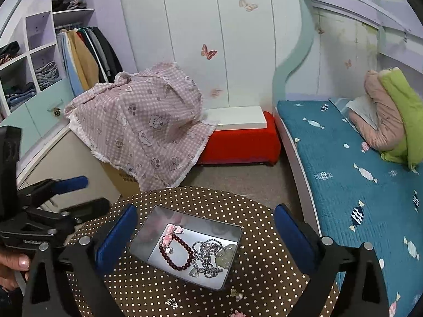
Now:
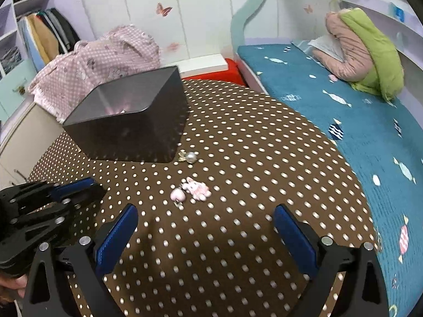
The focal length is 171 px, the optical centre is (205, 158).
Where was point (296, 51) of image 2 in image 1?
[333, 110]
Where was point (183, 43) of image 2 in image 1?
[224, 89]
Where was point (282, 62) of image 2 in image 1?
[320, 126]
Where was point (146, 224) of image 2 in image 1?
out of view
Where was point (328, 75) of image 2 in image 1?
[360, 143]
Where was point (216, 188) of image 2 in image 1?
out of view
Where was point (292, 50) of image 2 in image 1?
[330, 108]
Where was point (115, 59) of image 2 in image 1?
[157, 106]
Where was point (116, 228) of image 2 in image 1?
on the gripper
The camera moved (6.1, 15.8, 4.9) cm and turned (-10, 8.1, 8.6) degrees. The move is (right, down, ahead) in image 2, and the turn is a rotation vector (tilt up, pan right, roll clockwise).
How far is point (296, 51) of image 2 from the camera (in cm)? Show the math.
Match in image 1: (333, 110)
Lens distortion: too large to triangulate
Depth by eye ~ 102.7 cm
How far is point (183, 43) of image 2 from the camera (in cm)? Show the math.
Match in image 1: (224, 89)
Lens distortion: too large to triangulate
Depth by eye ~ 115.9 cm
